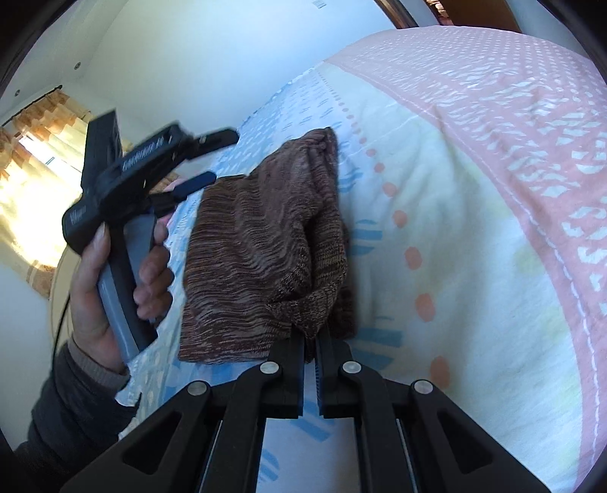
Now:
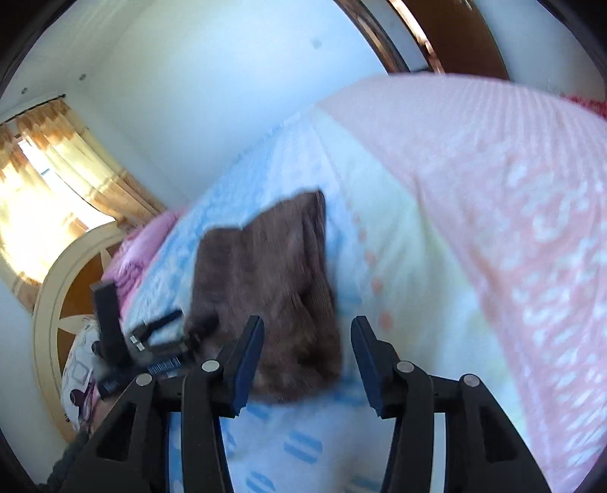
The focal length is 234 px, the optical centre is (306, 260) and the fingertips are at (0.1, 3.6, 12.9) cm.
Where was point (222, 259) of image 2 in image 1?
[227, 206]
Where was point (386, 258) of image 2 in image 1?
[409, 187]
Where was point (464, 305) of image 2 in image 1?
[508, 236]
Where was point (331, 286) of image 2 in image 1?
[346, 218]
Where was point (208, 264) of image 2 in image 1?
[211, 212]
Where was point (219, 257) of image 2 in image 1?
[223, 204]
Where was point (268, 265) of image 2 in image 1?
[273, 201]
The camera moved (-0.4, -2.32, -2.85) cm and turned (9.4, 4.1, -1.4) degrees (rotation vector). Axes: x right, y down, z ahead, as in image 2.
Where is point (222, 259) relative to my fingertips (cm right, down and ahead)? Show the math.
Same point in image 1: (227, 206)
Lens distortion: too large to triangulate
Estimated depth ≈ 30.0 cm
Right of the camera ≈ -11.2 cm
Down from the camera ≈ -0.1 cm
Offset = (right, down, depth) - fingertips = (-11.2, -0.1, 30.0) - (0.1, 3.6, 12.9) = (-11.3, -3.7, 17.1) cm
Would the fingertips close on that exact spot? no
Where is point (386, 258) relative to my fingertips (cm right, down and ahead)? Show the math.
Same point in image 1: (409, 187)
Lens distortion: too large to triangulate
Estimated depth ≈ 18.6 cm
Right of the camera ≈ 6.6 cm
Down from the camera ≈ -0.2 cm
Offset = (right, down, depth) - fingertips = (6.6, -0.2, 18.6) - (0.1, 3.6, 12.9) = (6.5, -3.8, 5.7) cm
Would the fingertips close on that exact spot? no
